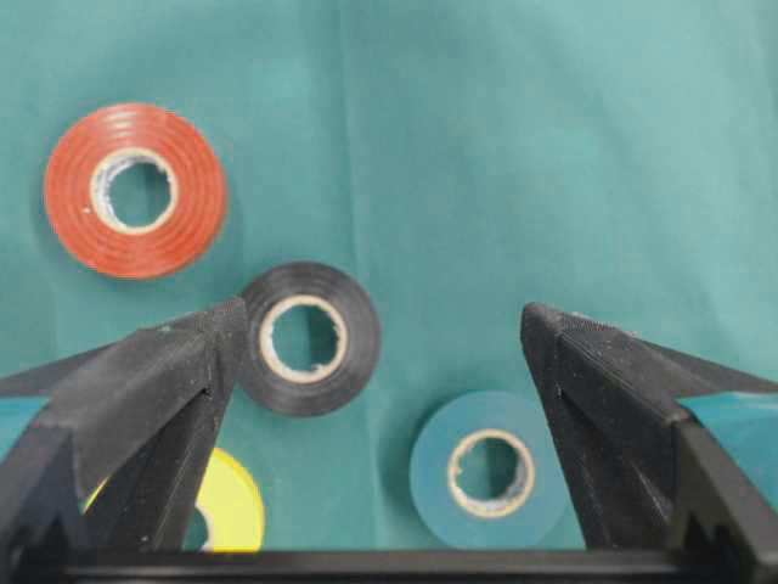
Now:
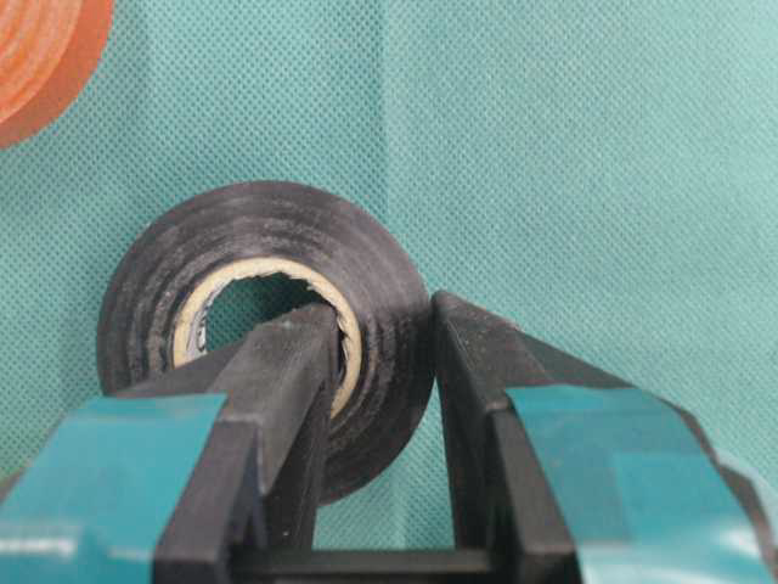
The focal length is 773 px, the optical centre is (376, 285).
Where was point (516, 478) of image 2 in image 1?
on the gripper
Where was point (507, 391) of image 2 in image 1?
on the gripper
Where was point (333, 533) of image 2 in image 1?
[339, 465]
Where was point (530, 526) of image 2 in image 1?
on the gripper
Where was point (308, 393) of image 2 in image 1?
on the gripper
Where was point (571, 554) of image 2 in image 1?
on the gripper
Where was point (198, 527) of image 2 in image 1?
on the gripper
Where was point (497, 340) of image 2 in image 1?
on the gripper
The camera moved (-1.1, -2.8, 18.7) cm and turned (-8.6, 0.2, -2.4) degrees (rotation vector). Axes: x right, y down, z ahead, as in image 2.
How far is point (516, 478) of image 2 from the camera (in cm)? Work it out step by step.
In image 1: it moves with the camera, so can't triangulate
Depth by eye: about 7.7 cm
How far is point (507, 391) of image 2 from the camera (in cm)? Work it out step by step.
In image 1: it moves with the camera, so can't triangulate
Depth by eye: about 9.5 cm
